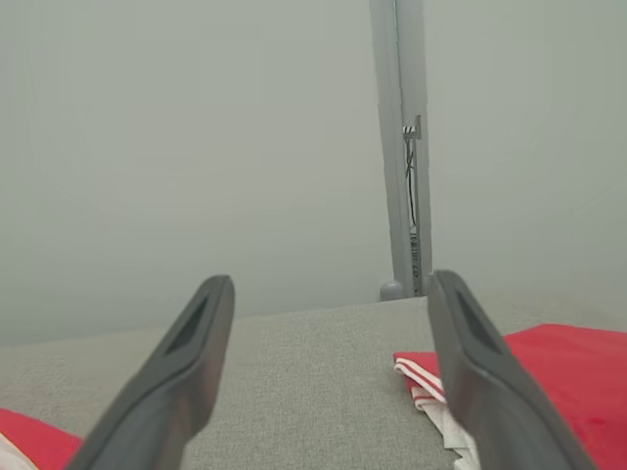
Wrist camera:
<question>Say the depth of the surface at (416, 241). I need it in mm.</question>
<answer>757</answer>
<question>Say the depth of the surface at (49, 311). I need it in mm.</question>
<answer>798</answer>
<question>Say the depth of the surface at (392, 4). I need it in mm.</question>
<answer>630</answer>
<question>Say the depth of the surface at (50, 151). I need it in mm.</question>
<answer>690</answer>
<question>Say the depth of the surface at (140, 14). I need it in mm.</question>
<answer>622</answer>
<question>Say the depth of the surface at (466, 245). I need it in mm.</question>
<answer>758</answer>
